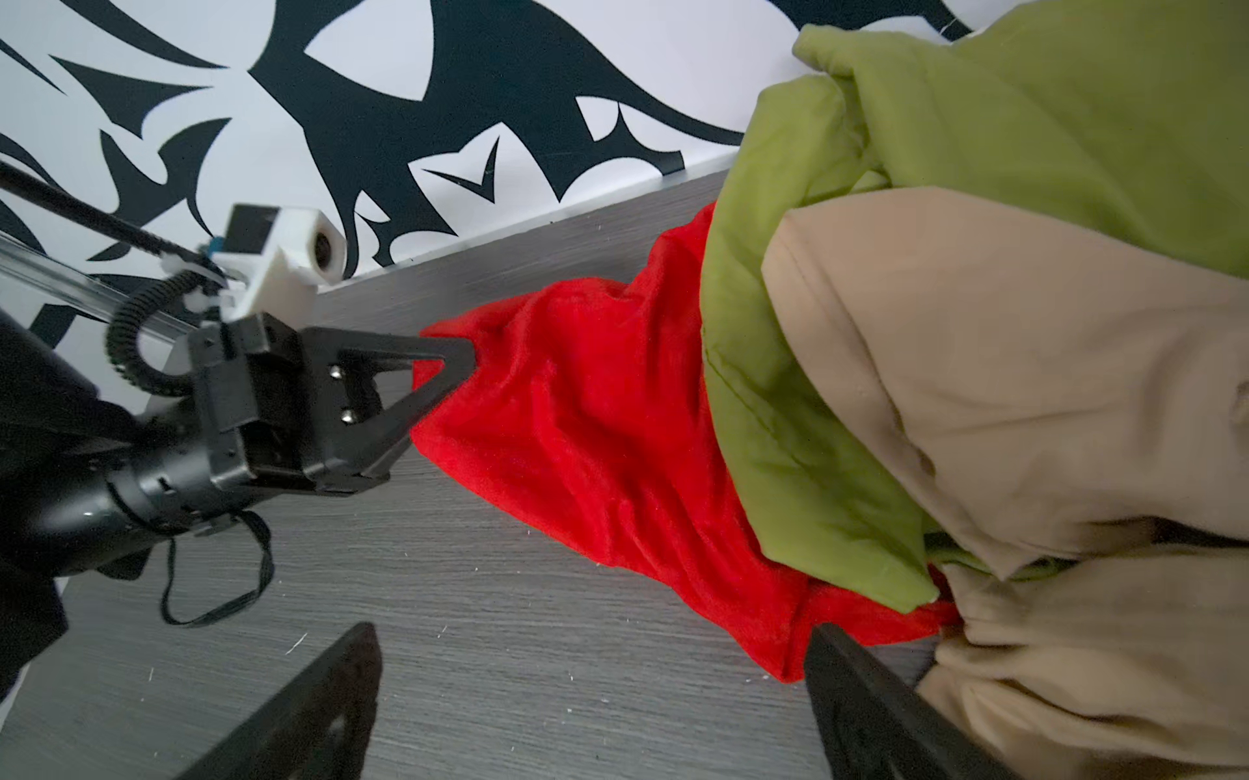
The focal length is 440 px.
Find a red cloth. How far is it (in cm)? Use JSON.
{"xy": [574, 434], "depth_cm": 25.1}
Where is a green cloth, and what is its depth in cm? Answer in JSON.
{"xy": [1077, 115], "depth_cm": 18.3}
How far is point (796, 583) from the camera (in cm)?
18.8
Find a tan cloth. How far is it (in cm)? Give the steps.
Location: (1051, 353)
Edge pixels: (1006, 206), (1006, 576)
Size in pixels = 576 - 206 = 370 px
True size: about 11.2 cm
Depth = focal length * true size / size in pixels = 440 * 11.2 / 370 = 13.3 cm
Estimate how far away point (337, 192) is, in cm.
43.2
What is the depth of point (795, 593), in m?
0.187
